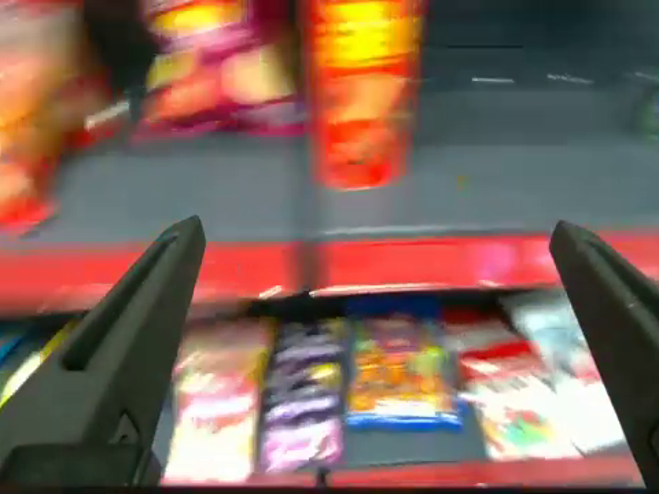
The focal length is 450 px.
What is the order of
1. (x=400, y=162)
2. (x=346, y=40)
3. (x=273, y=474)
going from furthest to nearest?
(x=273, y=474)
(x=400, y=162)
(x=346, y=40)

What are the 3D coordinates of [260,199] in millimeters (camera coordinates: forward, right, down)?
(383, -58, -40)

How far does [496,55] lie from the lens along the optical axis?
1.807ft

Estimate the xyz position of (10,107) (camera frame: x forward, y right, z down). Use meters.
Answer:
(0.388, -0.267, -0.117)

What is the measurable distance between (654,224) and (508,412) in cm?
39.2

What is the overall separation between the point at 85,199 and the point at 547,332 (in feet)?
2.154

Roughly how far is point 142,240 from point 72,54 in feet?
0.871

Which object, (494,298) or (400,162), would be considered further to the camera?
(494,298)

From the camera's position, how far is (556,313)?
716mm

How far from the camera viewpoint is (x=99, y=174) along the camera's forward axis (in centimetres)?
42.8

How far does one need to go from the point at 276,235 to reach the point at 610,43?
0.497m

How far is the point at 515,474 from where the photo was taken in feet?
2.032

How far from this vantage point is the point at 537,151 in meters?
0.450

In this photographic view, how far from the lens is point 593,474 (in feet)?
2.092

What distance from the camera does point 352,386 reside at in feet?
2.171

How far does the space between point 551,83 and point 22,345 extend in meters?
0.968

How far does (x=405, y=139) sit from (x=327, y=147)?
0.125 m

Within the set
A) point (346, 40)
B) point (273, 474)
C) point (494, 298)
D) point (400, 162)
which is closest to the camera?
point (346, 40)

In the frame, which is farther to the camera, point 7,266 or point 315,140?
point 315,140

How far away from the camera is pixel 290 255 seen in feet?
1.103

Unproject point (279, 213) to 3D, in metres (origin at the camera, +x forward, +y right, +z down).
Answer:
(0.366, -0.040, -0.027)

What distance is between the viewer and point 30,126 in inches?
15.89

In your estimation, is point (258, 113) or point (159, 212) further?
point (258, 113)
